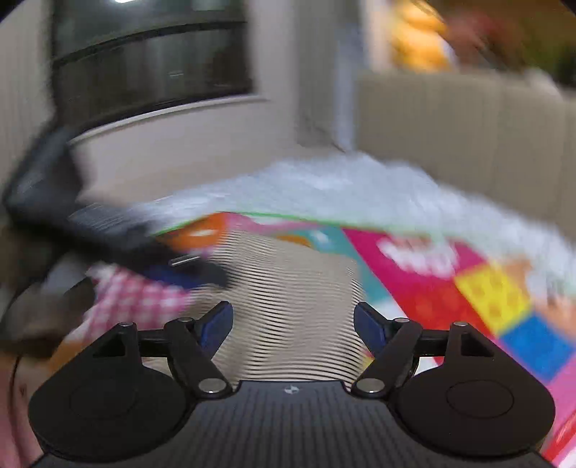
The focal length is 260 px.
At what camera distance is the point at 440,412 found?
0.04 m

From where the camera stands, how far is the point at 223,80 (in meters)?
1.40

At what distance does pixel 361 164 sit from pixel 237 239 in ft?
1.77

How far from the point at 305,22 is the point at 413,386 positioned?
6.049 feet

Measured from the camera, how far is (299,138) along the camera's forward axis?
168.6 centimetres

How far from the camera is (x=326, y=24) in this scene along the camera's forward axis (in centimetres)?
129.8

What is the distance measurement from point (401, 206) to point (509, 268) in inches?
9.73

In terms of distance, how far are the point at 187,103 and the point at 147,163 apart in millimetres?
419

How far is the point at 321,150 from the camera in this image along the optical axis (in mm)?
1501

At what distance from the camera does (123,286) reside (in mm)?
327

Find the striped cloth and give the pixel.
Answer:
(288, 288)

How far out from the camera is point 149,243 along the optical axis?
125 millimetres

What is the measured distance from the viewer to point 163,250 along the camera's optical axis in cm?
13.2

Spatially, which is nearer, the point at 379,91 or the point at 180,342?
the point at 180,342

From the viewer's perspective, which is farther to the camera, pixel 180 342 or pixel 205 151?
pixel 205 151

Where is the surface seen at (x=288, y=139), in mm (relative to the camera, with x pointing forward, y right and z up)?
(1698, -16, 689)

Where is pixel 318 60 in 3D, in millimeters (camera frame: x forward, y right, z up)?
(1403, 168, 1148)

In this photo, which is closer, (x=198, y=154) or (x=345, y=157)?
(x=345, y=157)
